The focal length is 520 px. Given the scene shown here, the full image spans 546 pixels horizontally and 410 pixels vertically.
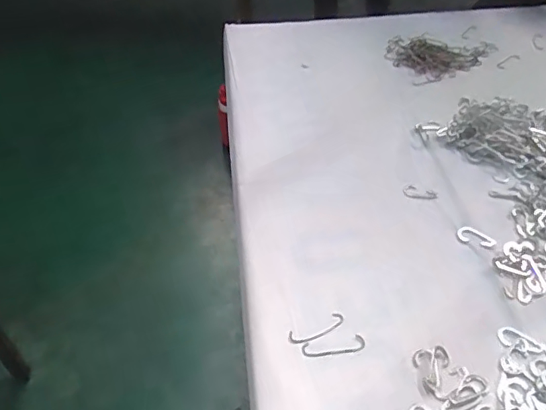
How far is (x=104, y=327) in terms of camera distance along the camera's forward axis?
1402mm

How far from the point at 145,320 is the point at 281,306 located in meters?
1.01

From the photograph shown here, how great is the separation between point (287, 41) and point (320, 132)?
0.23m

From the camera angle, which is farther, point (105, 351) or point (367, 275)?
point (105, 351)

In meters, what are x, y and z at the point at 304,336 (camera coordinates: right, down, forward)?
(0.027, 0.114, 0.455)

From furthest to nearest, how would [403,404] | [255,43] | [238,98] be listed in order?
[255,43]
[238,98]
[403,404]

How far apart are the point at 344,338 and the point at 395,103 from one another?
0.39 m

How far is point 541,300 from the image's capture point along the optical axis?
48.2 centimetres

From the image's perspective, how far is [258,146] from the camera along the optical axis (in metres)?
0.65

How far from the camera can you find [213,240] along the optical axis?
1.58 metres

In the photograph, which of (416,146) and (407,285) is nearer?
(407,285)

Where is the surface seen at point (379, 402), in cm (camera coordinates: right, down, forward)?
(8.4, 15.6, 41.3)

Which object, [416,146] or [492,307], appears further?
[416,146]

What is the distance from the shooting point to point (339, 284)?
1.646ft

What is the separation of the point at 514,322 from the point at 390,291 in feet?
0.36

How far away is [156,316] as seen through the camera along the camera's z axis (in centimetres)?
141.1

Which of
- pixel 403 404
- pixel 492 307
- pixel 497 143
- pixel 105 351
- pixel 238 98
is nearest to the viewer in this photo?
pixel 403 404

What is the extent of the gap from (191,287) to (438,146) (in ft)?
3.21

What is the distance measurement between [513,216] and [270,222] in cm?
25.9

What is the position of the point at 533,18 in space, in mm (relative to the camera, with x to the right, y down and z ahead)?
(448, -320, 900)

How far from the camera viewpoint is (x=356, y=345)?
451mm

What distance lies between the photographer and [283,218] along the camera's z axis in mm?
559

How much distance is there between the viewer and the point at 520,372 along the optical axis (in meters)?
0.43
